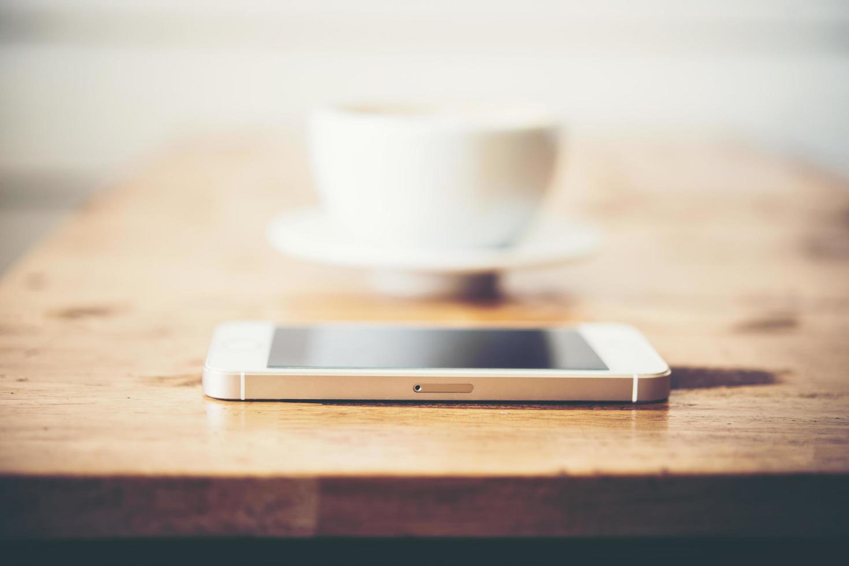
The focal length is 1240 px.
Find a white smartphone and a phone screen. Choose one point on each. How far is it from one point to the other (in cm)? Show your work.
White smartphone: at (434, 362), depth ≈ 36.0 cm
Phone screen: at (431, 348), depth ≈ 37.5 cm
Offset in the image plane ≈ 0.3 cm
Depth offset = 37.5 − 36.0 = 1.5 cm
Distance = √(offset in the image plane² + depth offset²) = √(0.3² + 1.5²) = 1.5 cm
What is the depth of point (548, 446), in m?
0.324
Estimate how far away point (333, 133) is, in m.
0.443
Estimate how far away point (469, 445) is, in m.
0.324
